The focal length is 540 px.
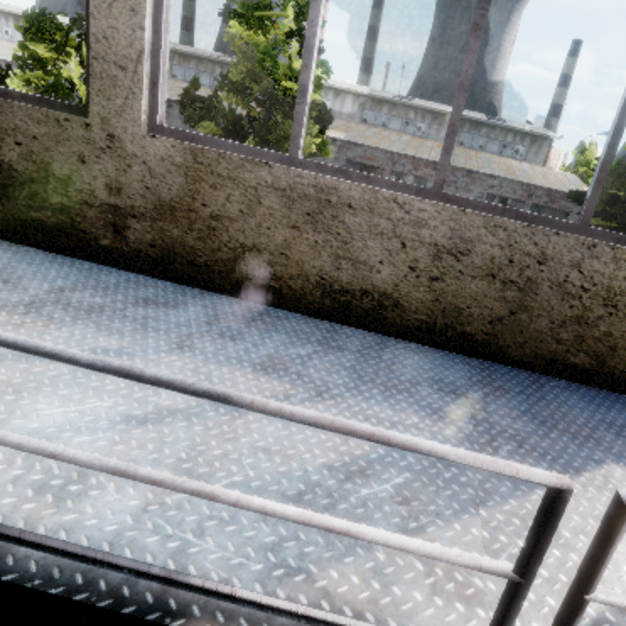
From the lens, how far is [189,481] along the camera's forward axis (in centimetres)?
128

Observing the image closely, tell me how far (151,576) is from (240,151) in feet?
9.15

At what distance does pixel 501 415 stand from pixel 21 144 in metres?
3.47

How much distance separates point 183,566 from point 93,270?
2714 mm

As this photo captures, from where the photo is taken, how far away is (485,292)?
11.1 feet

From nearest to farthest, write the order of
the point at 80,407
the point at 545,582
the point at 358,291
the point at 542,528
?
the point at 542,528, the point at 545,582, the point at 80,407, the point at 358,291

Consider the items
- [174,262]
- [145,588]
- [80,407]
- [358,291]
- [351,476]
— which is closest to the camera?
[145,588]

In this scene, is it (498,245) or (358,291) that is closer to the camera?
(498,245)

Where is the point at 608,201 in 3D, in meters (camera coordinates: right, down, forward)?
(10.19, -3.80, 18.01)

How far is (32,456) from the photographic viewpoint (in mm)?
1912

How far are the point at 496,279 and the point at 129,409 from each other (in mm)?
2281

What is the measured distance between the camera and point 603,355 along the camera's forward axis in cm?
332

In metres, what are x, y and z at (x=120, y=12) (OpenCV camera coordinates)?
(-1.09, -1.72, 3.45)

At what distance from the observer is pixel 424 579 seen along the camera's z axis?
160cm

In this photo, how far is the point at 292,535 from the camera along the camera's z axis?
5.62ft

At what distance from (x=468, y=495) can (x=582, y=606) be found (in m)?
0.96

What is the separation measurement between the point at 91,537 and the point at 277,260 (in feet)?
7.62

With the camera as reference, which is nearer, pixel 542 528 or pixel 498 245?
pixel 542 528

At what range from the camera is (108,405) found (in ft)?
7.49

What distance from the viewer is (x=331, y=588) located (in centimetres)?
153

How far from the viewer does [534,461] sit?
238 cm

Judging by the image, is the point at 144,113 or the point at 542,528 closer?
the point at 542,528

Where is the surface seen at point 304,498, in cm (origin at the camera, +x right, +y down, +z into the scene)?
(-2, 67, 190)
